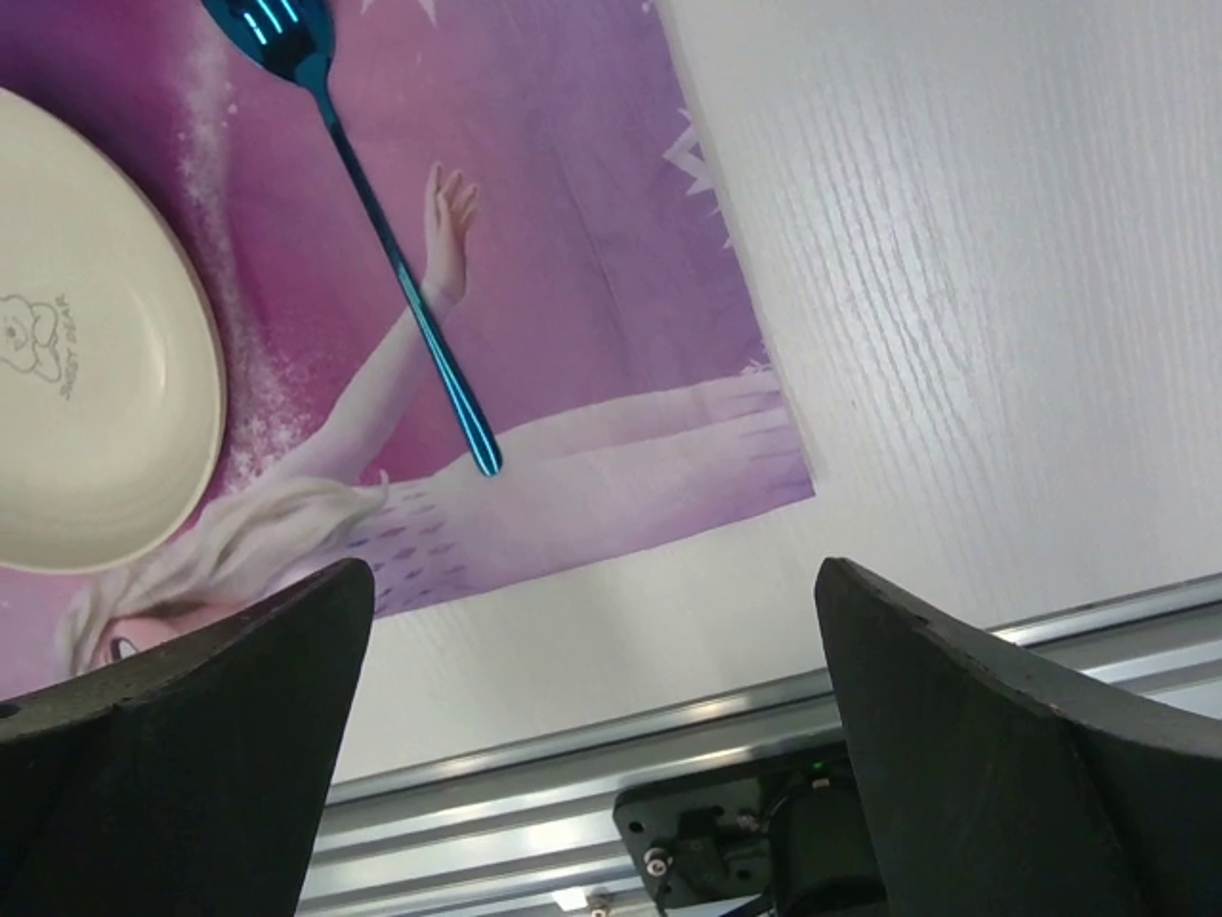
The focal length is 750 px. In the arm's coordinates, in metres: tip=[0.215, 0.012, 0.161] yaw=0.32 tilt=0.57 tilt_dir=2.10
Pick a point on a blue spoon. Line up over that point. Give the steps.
Blue spoon: pixel (287, 37)
Where the gripper would land: (649, 399)
Gap right in the picture ≈ -0.120 m
Gap up in the picture ≈ 0.123 m
Picture right, in the arm's axes = (cos(yaw), sin(yaw)) = (cos(0.32), sin(0.32)) = (0.949, 0.315)
Picture up, in the arm's axes = (-sin(yaw), cos(yaw)) = (-0.315, 0.949)
Move = gap right × picture right + gap up × picture up = -0.120 × (0.949, 0.315) + 0.123 × (-0.315, 0.949) = (-0.153, 0.079) m
Target = tip + move = (0.215, 0.012) + (-0.153, 0.079) = (0.062, 0.091) m
Distance to move = √((-0.153)² + 0.079²) = 0.172 m
Lined up before moving (within 0.02 m)? 0.172 ≥ 0.02, so no
